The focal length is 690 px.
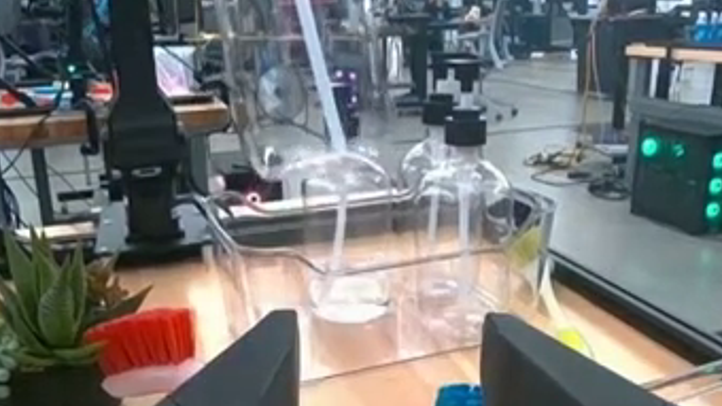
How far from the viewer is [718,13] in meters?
3.587

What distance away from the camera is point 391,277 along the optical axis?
1.734 ft

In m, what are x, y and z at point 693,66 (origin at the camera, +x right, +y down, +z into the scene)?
(1.664, -0.681, 3.602)

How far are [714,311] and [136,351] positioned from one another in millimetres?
2659

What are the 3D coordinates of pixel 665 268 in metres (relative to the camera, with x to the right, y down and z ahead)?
(1.297, 0.284, 3.017)

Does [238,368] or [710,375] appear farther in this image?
[710,375]

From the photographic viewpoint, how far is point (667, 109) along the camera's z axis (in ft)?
11.911

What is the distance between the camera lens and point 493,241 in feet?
1.729

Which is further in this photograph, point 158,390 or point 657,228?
point 657,228

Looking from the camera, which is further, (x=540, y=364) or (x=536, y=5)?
(x=536, y=5)

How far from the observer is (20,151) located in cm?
223.6

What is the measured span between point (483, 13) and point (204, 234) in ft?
15.754

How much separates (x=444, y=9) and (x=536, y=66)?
81.5 cm

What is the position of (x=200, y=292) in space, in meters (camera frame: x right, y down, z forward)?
(-0.159, 0.088, 0.670)

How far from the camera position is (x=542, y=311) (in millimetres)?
577

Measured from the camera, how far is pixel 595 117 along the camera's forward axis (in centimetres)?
480.0

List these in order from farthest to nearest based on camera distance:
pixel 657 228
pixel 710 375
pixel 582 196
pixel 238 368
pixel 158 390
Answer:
pixel 582 196 > pixel 657 228 > pixel 710 375 > pixel 158 390 > pixel 238 368

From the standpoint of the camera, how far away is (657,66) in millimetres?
3728

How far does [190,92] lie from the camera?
2287 millimetres

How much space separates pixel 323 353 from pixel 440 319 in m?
0.095

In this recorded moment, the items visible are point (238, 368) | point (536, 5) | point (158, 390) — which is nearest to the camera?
point (238, 368)

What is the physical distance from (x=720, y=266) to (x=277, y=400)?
3341mm

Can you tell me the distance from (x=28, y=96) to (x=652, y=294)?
249.3 centimetres
